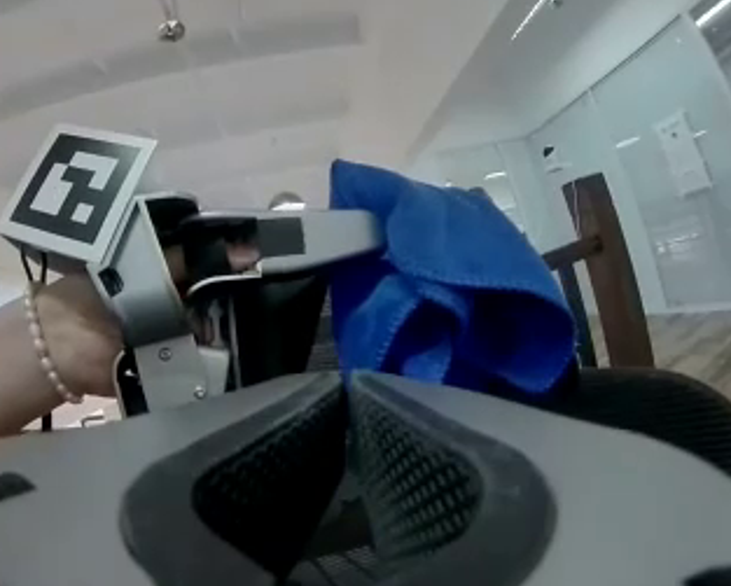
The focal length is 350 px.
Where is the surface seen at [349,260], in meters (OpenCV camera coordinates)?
(-0.009, -0.017, 0.186)

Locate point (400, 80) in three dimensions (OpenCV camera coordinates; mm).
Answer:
(327, -1818, 2677)

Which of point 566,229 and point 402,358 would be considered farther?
point 566,229

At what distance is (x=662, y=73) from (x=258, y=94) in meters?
4.199

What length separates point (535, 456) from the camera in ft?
0.229

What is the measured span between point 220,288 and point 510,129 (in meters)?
4.726

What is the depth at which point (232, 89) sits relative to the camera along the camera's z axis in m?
3.421

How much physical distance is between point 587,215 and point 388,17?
2405mm

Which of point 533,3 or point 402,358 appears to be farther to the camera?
point 533,3

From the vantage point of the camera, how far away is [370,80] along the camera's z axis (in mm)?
3409

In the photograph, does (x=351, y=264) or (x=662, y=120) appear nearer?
(x=351, y=264)

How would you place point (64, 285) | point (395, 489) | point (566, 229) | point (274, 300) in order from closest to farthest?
1. point (395, 489)
2. point (64, 285)
3. point (274, 300)
4. point (566, 229)

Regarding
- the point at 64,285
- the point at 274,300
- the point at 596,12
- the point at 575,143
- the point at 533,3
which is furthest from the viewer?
the point at 575,143

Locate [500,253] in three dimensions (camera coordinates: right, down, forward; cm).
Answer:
(7.2, -1.9, 18.1)

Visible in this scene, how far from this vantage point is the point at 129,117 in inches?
130.56

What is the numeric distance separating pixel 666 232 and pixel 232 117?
497.5 cm

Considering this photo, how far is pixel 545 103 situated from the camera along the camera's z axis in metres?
3.470

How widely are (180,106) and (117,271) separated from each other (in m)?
4.428

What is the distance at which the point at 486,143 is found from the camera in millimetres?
4047

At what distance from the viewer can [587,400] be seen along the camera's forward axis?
0.207 meters

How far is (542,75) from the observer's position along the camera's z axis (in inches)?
129.30

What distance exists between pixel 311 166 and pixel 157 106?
8.929 ft

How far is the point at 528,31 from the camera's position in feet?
8.345
